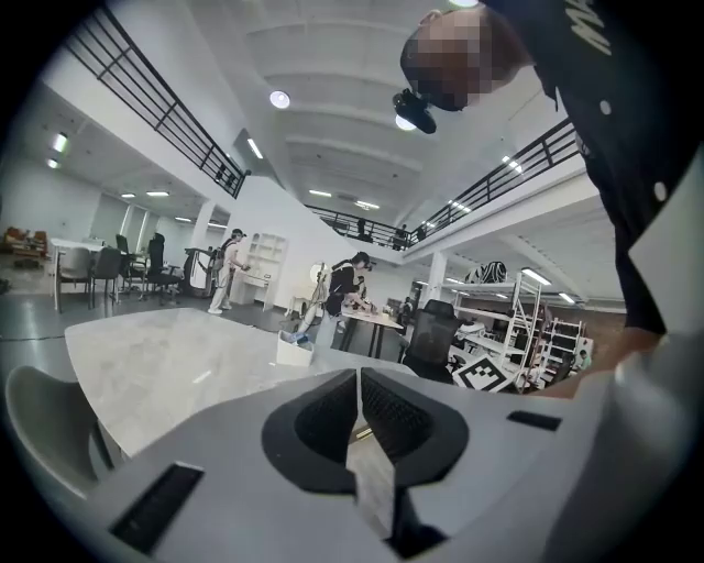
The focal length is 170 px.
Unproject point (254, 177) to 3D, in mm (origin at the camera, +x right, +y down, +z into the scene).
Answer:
(-2983, -3170, 3981)

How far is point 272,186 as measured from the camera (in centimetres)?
399.7

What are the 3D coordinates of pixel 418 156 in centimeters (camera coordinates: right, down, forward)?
(207.5, -418.5, 445.2)

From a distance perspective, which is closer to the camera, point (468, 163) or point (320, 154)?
point (468, 163)

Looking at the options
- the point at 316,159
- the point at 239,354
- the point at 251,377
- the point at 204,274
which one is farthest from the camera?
the point at 316,159

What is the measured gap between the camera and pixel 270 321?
3.058 m

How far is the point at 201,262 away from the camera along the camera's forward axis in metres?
2.807

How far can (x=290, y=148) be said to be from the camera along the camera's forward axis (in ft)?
16.853

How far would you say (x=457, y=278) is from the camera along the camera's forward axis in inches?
202.98

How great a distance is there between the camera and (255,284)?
343.3 cm

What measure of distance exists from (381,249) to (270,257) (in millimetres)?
3493

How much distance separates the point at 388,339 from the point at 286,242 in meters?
3.705

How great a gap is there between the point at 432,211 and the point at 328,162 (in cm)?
504.4

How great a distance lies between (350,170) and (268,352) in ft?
23.707

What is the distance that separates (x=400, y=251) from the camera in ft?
18.930

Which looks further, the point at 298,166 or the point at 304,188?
the point at 304,188

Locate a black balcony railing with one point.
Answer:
[154,105]

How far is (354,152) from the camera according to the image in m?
4.957
